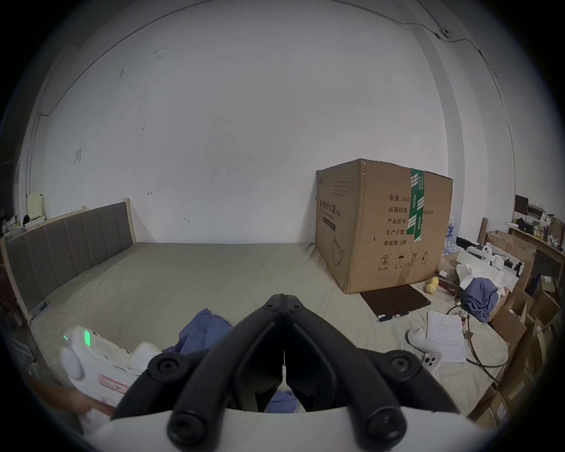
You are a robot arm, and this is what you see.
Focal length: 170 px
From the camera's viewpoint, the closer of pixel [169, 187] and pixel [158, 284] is pixel [158, 284].
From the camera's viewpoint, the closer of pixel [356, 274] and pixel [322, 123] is pixel [356, 274].
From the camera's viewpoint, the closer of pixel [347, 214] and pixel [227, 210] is pixel [347, 214].
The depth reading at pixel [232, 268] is 78.2 cm.
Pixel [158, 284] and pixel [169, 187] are 75.6 cm apart.
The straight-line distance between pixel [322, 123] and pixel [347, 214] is 74.8 cm.
